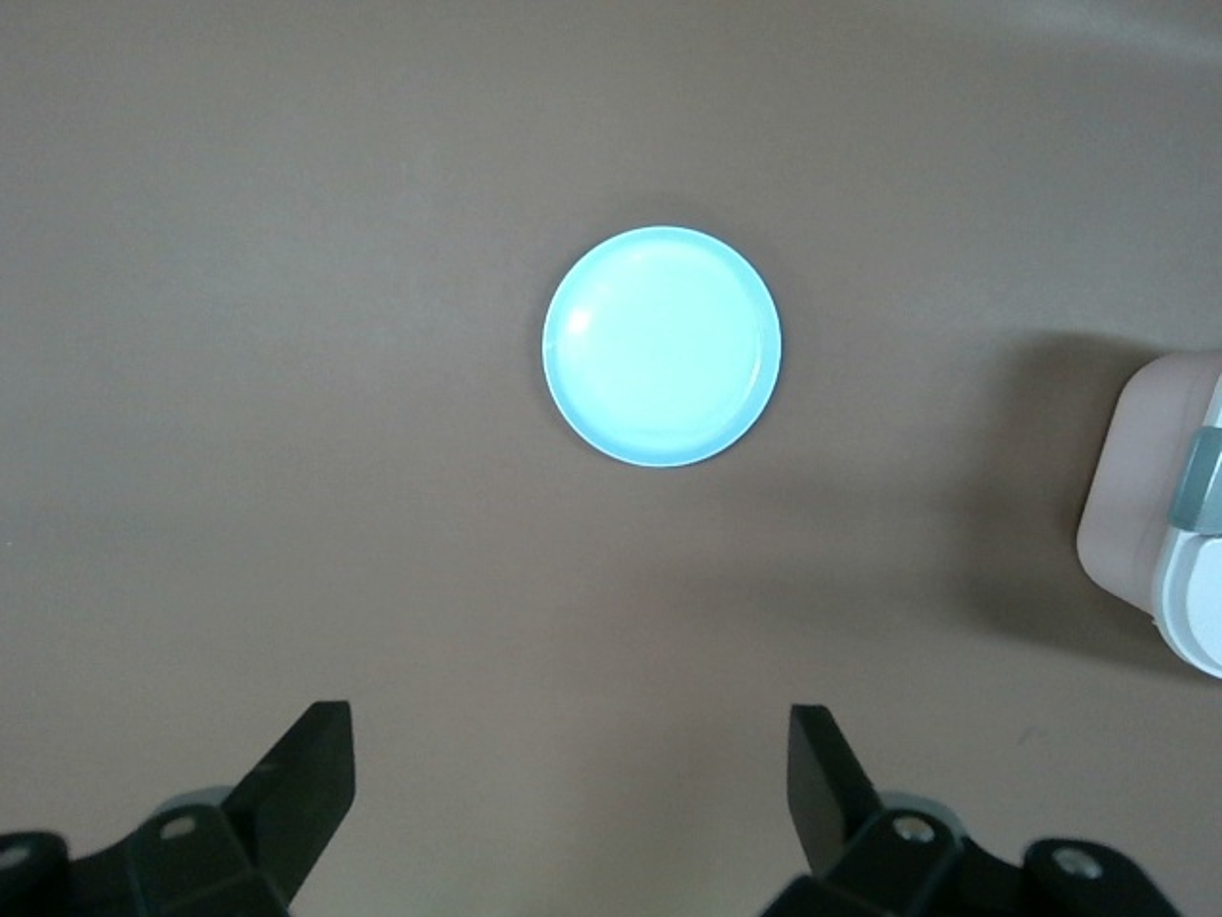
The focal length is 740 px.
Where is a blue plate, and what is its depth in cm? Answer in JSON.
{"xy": [659, 329], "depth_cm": 58.9}
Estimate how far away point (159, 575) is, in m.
0.63
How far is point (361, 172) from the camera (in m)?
0.58
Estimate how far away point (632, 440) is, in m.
0.60
